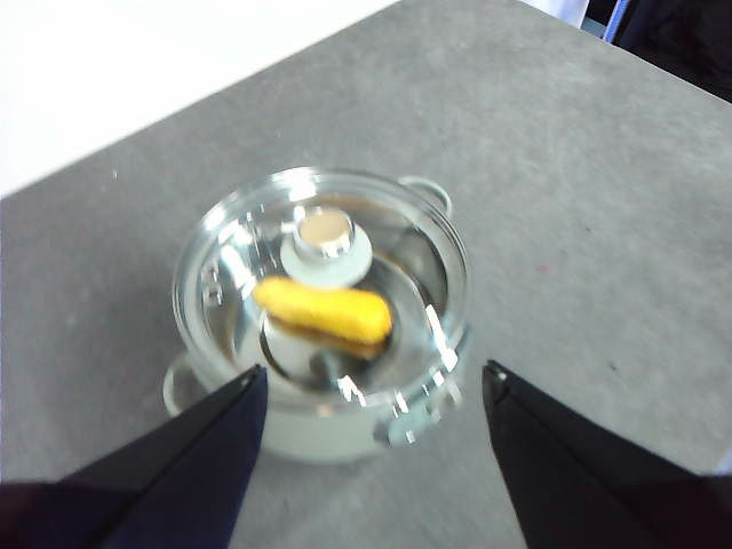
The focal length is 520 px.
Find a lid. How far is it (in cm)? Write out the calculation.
Location: (309, 225)
Endpoints: (173, 279), (465, 302)
Size in the image = sqrt((465 - 173)^2 + (302 - 279)^2) = 293 px
Actual size: about 23.6 cm
Distance from the camera = focal length * actual size / size in the image = 520 * 23.6 / 293 = 41.9 cm
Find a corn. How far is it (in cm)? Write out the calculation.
Location: (355, 315)
Endpoints: (252, 294), (391, 322)
Size in the image = sqrt((391 - 252)^2 + (322 - 294)^2) = 142 px
Actual size: about 13.4 cm
Distance from the camera = focal length * actual size / size in the image = 520 * 13.4 / 142 = 49.1 cm
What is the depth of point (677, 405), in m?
0.512
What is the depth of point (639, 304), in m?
0.576
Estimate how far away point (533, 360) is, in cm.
53.7
